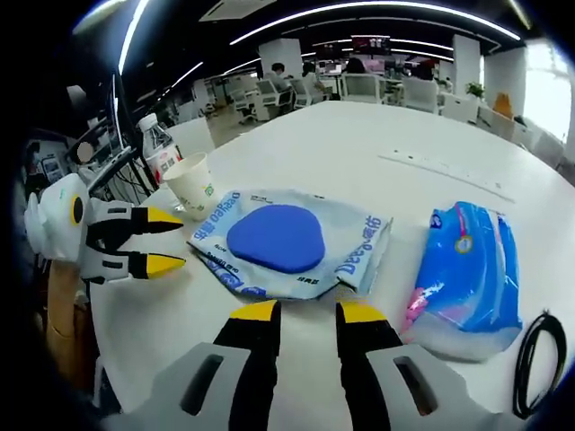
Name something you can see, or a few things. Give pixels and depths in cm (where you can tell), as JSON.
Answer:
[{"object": "power strip", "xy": [449, 167], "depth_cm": 27.4}, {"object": "paper cup", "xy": [194, 184], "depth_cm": 22.4}, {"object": "black cable", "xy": [535, 357]}, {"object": "water bottle", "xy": [161, 153]}, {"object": "blue plastic bag", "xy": [469, 268]}]

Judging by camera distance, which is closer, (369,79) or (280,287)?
(280,287)

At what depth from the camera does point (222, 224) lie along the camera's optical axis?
21.9 cm

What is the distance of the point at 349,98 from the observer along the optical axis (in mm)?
2031

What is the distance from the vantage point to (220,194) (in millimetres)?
305

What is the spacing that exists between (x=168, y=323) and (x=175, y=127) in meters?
1.947

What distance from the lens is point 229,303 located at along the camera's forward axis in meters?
0.158

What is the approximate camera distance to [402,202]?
0.735 feet

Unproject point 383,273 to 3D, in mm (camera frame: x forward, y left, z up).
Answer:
(160, -73, -51)

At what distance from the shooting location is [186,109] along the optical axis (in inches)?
72.69

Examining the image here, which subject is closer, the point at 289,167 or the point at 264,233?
the point at 264,233

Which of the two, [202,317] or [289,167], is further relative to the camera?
[289,167]

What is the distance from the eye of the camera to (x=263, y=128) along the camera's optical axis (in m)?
0.596

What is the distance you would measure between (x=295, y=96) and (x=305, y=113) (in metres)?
2.518

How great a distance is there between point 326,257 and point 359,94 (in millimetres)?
2566

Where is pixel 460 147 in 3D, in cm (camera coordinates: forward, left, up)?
(33.9, -40.3, 18.2)

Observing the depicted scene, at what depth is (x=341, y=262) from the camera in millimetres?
144

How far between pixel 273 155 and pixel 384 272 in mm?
326
